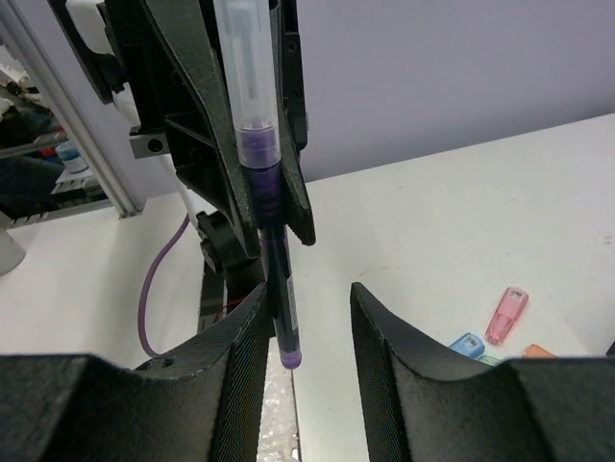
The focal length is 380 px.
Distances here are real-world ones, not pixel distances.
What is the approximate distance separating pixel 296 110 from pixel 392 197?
0.518 m

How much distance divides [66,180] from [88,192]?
0.344 feet

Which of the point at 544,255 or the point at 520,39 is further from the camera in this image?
the point at 520,39

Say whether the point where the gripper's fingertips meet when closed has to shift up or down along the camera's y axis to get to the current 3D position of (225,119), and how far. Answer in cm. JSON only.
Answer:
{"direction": "up", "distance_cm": 5.3}

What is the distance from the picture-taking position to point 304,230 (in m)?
0.109

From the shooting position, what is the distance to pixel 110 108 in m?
0.650

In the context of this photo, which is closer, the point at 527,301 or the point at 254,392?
the point at 254,392

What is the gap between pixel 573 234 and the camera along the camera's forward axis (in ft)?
1.768

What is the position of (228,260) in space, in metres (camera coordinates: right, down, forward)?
(-0.110, 0.030, 0.481)

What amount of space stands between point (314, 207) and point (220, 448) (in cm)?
62.4

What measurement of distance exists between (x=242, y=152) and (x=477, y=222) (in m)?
0.557

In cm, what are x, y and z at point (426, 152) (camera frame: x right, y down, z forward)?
(23.4, -17.7, 79.4)

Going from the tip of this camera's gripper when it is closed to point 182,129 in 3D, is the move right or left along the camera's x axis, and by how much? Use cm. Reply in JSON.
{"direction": "left", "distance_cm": 4.9}

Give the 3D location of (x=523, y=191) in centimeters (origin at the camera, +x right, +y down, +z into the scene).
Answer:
(34.5, -7.6, 62.3)

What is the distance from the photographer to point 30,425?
31mm

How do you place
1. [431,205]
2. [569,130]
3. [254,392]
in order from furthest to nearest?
[569,130] → [431,205] → [254,392]

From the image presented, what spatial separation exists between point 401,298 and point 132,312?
0.399 m

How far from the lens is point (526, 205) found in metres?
0.597

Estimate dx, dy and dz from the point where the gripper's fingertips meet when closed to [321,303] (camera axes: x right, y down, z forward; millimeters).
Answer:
(10, 75, 378)

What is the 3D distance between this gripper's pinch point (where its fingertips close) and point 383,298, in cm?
38.3

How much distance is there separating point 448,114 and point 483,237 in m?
0.302

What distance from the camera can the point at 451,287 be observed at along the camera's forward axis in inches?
20.05

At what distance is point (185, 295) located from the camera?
0.577 meters

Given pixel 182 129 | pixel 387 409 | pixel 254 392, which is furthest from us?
pixel 182 129

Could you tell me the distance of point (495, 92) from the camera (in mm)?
728

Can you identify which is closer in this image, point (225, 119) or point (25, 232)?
point (225, 119)

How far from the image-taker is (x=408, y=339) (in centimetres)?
8.9
